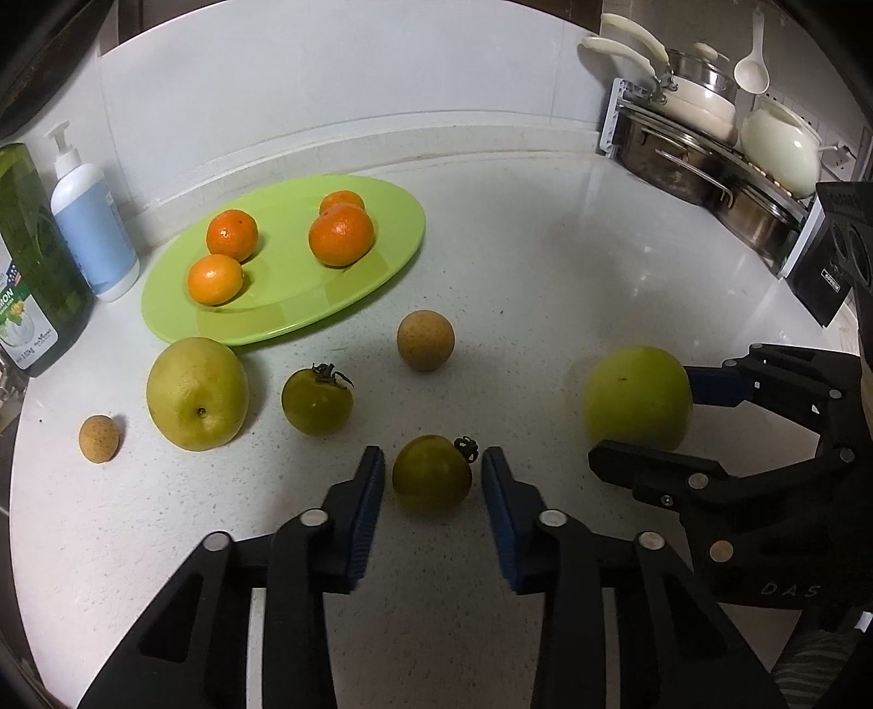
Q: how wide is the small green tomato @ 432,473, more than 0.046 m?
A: No.
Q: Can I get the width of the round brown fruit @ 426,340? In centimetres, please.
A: 3 cm.
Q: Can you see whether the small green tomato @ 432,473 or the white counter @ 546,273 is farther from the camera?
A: The white counter.
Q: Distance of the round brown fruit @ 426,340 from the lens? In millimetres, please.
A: 147 mm.
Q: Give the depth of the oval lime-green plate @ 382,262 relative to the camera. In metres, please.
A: 0.19 m.
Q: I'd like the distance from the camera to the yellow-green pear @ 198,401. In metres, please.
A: 0.11 m.
